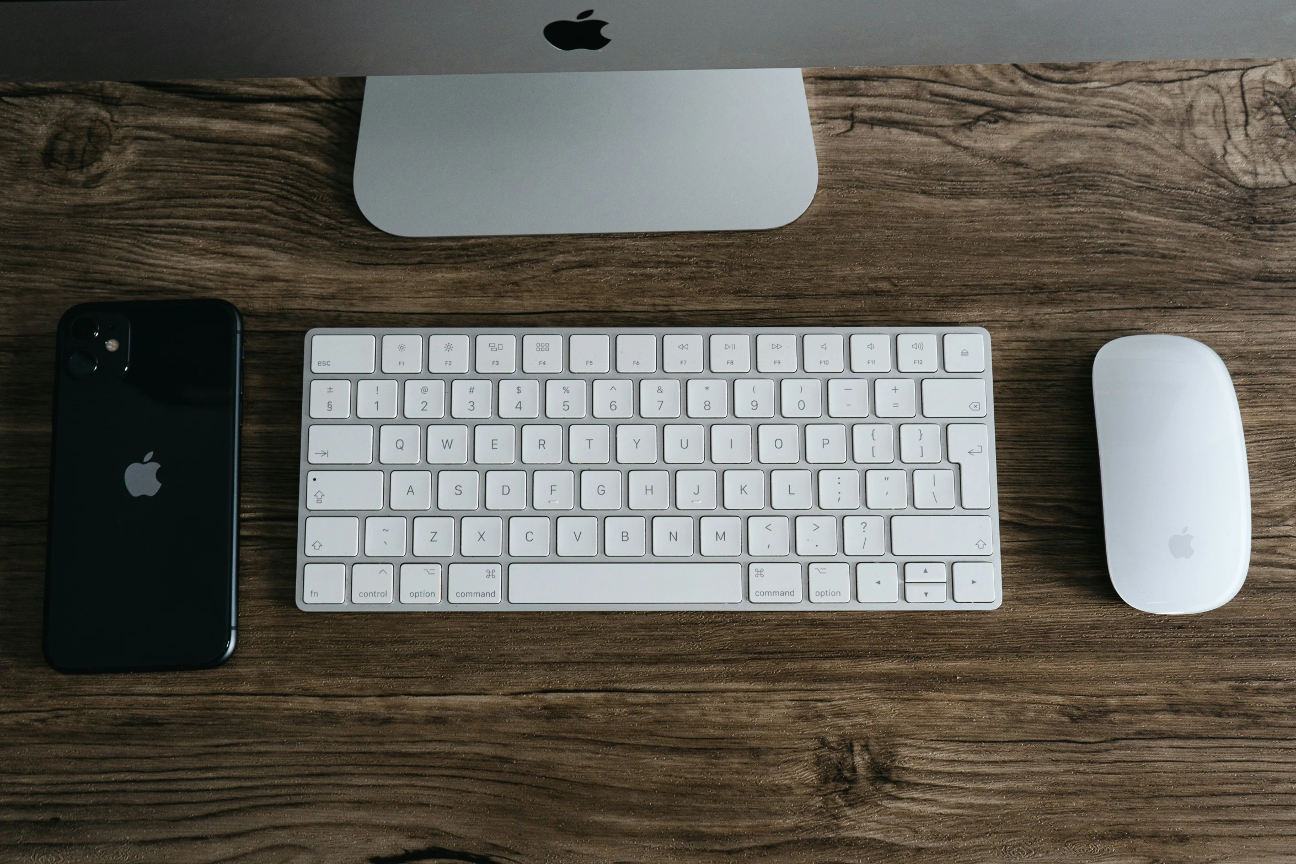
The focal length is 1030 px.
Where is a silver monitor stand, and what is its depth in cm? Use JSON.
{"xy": [585, 150], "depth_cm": 43.0}
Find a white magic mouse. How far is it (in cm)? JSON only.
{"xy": [1172, 473], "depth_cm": 40.3}
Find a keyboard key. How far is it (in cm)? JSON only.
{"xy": [625, 582], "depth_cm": 41.0}
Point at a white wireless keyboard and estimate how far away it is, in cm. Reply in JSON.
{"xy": [649, 468], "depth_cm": 41.8}
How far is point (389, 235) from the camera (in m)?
0.446
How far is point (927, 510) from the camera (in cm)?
41.5
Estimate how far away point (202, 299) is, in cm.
43.3
